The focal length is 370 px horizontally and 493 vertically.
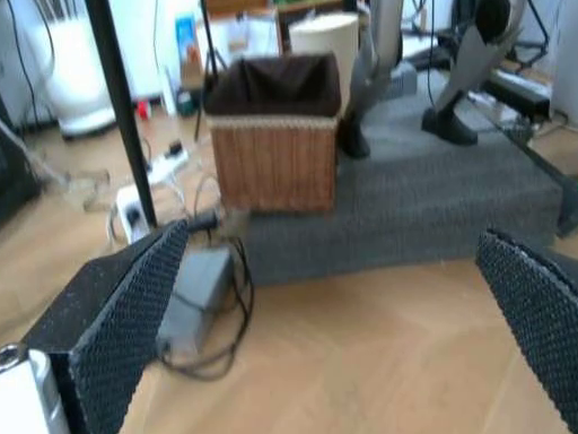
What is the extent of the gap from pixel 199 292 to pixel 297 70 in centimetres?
63.7

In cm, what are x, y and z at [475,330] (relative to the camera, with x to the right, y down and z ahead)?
(38.3, 17.4, 72.9)

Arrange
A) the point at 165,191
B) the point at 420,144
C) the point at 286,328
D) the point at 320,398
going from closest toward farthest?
the point at 320,398, the point at 286,328, the point at 420,144, the point at 165,191

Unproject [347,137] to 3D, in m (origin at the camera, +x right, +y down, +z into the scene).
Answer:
(0.190, -0.194, 1.192)

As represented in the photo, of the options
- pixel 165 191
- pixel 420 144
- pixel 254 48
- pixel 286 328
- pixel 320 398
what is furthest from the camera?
pixel 254 48

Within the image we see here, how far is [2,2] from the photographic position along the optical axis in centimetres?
240.8

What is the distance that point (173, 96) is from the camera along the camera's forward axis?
2404 mm

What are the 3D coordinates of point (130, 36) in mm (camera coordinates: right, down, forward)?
(-1046, -893, 2482)

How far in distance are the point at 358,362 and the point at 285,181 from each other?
37.6 cm

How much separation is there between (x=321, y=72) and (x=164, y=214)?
26.66 inches

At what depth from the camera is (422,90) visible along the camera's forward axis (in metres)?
1.53

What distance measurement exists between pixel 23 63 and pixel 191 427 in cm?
260.6

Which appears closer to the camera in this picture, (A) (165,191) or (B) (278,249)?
(B) (278,249)

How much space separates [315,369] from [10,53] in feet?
9.17

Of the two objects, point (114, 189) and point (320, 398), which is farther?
point (114, 189)

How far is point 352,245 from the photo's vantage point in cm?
91.1

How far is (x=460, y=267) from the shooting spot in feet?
2.87

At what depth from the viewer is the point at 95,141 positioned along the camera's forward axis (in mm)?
2230

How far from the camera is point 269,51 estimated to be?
6.994 feet

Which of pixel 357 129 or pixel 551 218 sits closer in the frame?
pixel 551 218

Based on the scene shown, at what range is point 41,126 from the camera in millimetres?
2668

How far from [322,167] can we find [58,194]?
1.40 m

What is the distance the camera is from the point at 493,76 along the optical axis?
139.4 centimetres
